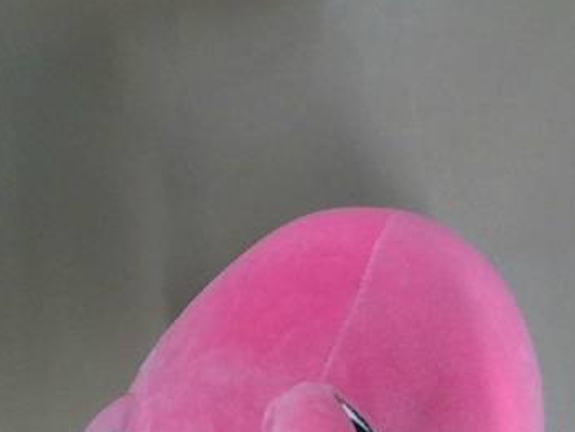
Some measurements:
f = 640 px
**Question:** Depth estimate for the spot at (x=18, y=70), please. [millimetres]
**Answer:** 466

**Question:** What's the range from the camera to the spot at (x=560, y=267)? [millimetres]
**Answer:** 388

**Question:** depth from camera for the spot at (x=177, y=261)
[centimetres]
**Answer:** 42.7

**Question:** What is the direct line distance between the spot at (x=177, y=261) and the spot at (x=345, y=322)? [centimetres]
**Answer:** 25.4

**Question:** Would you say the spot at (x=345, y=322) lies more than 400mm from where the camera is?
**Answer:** No

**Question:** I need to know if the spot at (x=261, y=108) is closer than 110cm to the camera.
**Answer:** Yes

